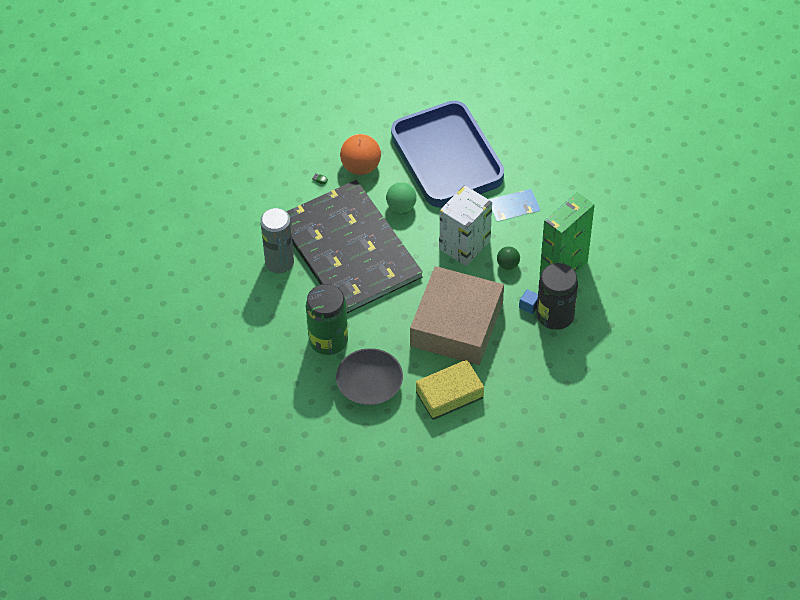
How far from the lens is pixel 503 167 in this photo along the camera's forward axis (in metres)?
3.627

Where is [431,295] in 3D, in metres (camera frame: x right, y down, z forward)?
(0.056, -0.008, 3.419)

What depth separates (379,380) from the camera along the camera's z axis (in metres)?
3.383

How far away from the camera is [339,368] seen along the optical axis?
3.373 meters

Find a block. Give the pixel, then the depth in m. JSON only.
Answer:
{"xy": [528, 301], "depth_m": 3.447}

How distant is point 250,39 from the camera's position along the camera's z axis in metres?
3.853

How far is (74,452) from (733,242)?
1.252 meters

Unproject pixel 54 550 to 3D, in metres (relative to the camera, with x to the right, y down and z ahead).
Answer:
(-0.573, 0.416, 3.203)

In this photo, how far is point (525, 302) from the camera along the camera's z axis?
11.310 ft

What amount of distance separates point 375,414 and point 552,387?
314 millimetres

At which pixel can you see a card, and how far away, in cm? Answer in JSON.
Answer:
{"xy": [514, 205], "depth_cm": 360.6}

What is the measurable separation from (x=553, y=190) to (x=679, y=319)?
1.192 ft

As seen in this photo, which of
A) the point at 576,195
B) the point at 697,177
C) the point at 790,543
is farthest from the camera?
the point at 697,177

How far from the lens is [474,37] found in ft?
12.631

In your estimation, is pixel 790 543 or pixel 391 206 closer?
pixel 790 543

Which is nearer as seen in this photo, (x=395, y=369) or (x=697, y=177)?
(x=395, y=369)

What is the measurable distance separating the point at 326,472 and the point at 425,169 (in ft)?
2.226

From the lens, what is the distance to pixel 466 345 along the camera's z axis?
336.5cm

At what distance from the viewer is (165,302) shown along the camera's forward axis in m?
3.488
